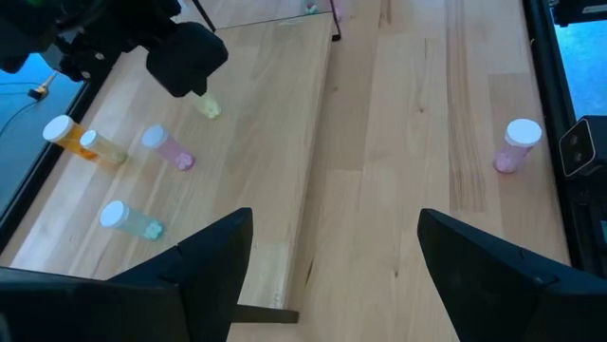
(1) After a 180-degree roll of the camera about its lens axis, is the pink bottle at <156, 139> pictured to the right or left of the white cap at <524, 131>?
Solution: right
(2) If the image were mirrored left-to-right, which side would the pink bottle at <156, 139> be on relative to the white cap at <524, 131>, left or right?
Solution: right
